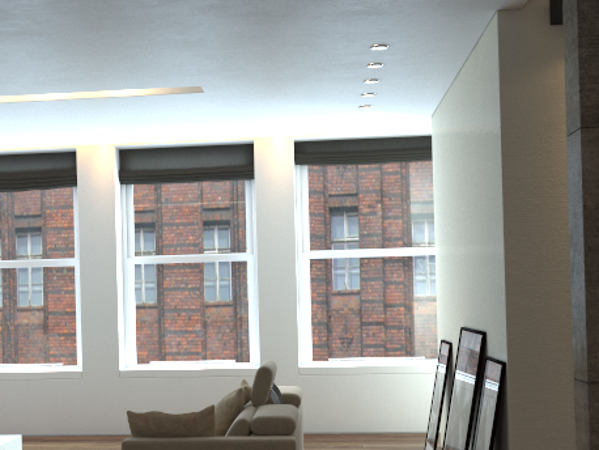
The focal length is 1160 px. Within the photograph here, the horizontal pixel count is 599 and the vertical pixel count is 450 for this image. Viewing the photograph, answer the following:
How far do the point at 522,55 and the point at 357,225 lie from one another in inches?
215

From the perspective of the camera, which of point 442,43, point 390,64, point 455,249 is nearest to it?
point 442,43

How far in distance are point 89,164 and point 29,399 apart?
2534 millimetres

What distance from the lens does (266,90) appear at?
29.9 feet

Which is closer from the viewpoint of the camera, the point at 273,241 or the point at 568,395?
the point at 568,395

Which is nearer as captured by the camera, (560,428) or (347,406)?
(560,428)

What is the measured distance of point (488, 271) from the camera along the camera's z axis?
24.4 feet

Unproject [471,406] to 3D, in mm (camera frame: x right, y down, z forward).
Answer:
(1092, 1163, 7568)

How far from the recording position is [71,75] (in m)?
8.13

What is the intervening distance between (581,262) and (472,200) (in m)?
3.33

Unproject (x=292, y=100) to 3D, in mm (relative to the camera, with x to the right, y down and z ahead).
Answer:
(-67, -1017, 9610)

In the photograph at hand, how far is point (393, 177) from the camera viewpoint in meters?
12.2

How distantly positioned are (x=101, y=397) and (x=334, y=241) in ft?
9.53

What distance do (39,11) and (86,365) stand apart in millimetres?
6125

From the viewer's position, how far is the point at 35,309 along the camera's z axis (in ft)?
40.0

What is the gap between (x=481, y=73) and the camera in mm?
7557

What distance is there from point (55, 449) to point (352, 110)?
164 inches

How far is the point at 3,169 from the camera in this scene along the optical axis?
12229 mm

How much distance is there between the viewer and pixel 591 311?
4.74 m

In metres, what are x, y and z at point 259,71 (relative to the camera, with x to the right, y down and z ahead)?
(-0.29, -1.09, 8.33)

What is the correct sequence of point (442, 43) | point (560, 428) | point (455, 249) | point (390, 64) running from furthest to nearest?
point (455, 249) → point (390, 64) → point (442, 43) → point (560, 428)

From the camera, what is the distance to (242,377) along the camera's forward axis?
11759mm
